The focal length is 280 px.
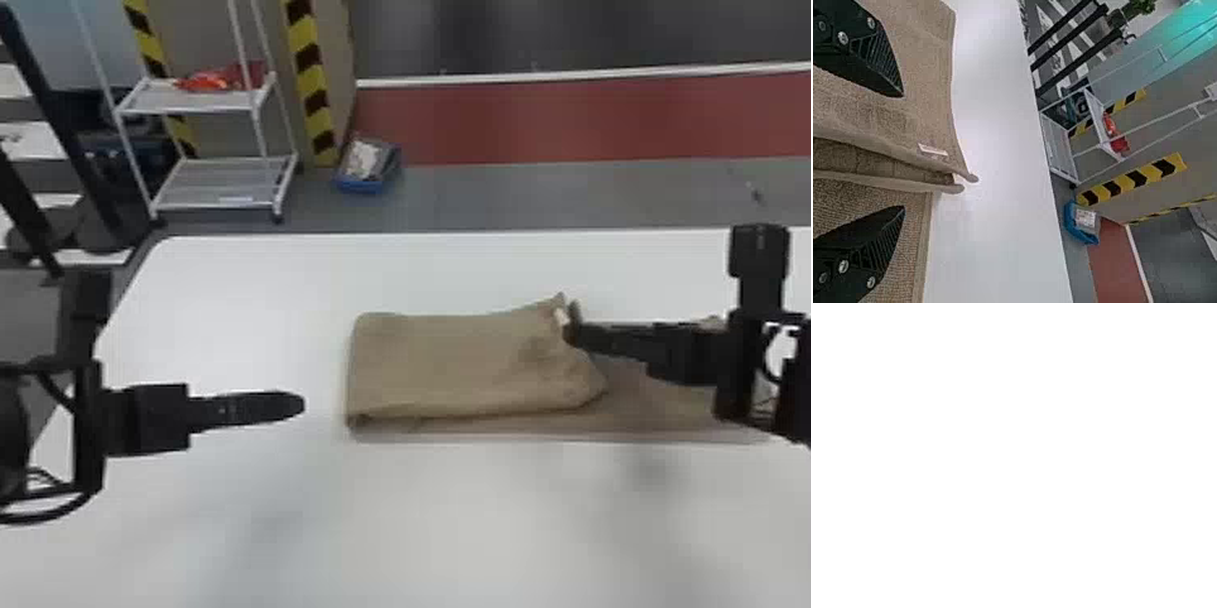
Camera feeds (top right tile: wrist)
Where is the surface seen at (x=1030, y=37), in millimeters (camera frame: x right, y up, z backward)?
(187, 1376, -3293)

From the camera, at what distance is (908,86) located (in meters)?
0.300

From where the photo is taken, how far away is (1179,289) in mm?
3071

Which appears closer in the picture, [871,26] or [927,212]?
[871,26]

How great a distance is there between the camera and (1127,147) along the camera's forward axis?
192.2cm

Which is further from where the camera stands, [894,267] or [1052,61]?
[1052,61]

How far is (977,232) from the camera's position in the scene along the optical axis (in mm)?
277

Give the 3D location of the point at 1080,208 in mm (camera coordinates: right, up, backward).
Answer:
(464, -412, -1983)

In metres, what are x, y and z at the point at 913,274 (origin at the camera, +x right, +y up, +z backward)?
(-0.079, -0.095, -0.209)

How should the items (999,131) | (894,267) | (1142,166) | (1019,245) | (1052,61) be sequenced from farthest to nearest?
(1052,61)
(1142,166)
(999,131)
(1019,245)
(894,267)

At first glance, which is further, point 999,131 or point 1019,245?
point 999,131

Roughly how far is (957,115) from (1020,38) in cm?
36.2

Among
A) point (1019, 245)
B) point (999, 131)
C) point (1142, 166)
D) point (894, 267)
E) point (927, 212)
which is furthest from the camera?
point (1142, 166)

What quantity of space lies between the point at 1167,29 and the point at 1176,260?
2.751m

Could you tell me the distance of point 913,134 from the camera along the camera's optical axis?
0.892 ft

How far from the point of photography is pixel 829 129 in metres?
0.198

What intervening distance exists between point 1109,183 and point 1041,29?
102.78 inches

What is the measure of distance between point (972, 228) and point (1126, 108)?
2182 mm

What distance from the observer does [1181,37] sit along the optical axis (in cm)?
207.6

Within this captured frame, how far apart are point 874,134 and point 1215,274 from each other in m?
6.034

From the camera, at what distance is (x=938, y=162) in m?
0.266

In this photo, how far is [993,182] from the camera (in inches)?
13.01

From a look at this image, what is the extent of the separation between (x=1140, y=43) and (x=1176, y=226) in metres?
3.110
